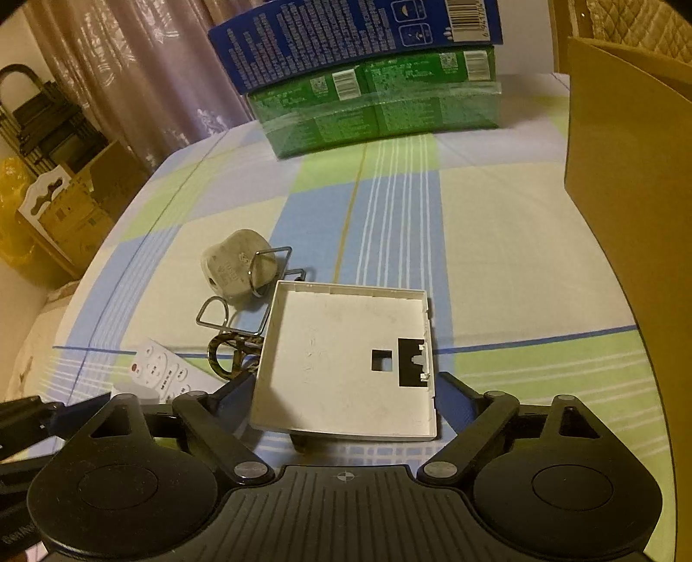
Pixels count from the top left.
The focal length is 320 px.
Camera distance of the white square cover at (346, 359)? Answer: about 16.5 centimeters
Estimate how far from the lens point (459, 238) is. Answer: about 21.1 centimeters
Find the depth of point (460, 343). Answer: about 16.8 centimeters
